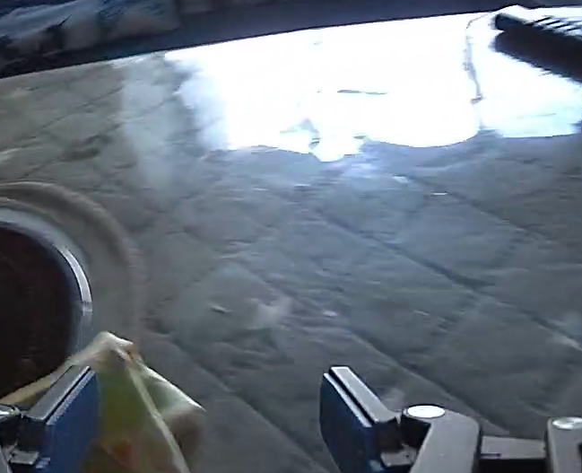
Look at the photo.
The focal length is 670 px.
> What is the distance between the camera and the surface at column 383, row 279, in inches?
Looks like 11.9 in.
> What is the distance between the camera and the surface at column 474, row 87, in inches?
Looks like 17.3 in.
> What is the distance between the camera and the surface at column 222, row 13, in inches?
Looks like 63.3 in.
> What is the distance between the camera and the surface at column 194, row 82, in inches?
Looks like 19.5 in.
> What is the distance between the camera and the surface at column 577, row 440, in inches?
Looks like 3.3 in.
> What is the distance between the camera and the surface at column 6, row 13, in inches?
Looks like 60.4 in.
